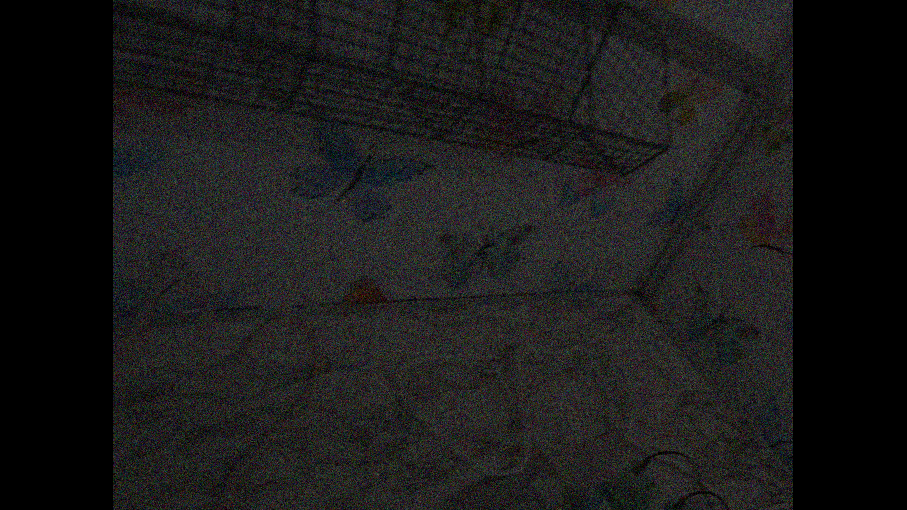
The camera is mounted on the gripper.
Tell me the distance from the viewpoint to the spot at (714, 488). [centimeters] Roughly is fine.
62 cm
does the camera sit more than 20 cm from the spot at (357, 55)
yes
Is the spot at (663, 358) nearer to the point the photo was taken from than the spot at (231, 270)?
no
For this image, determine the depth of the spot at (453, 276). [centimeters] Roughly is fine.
76 cm
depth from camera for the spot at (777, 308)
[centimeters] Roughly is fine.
77 cm
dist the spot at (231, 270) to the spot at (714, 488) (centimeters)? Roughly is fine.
60 cm
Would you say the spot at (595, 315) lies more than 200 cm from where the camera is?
no
